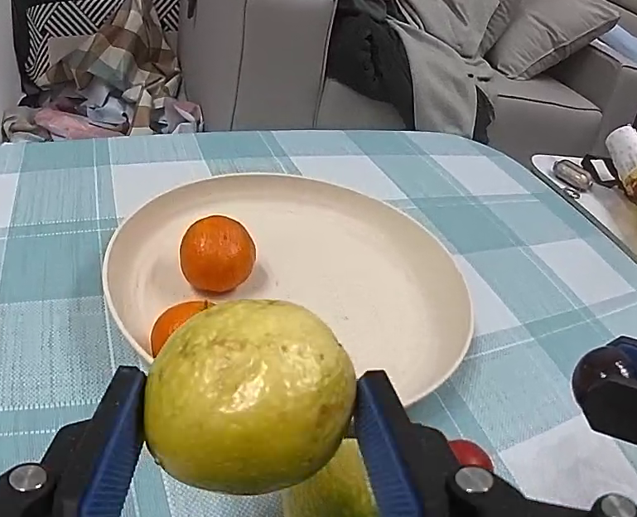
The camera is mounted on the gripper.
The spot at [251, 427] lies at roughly 0.104 meters from the camera.
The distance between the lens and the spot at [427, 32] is 1.385 meters.
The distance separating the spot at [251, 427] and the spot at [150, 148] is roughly 0.443 meters.
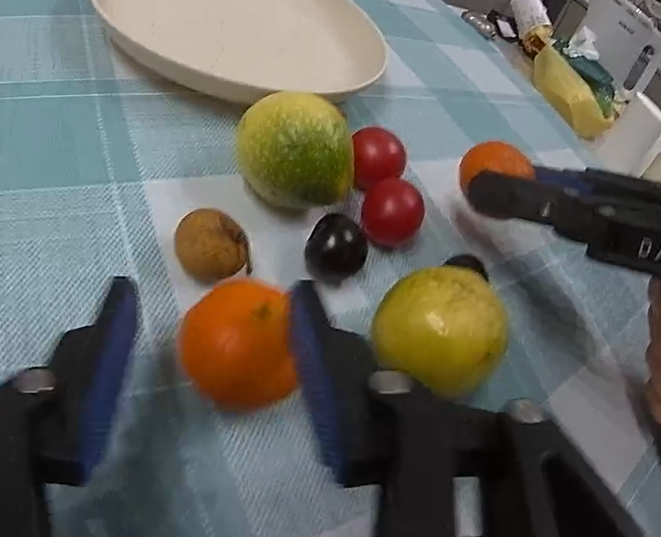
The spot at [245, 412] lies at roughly 0.182 meters from the camera.
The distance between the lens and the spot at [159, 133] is 0.246 meters.
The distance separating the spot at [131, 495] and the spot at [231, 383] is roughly 0.058 meters.
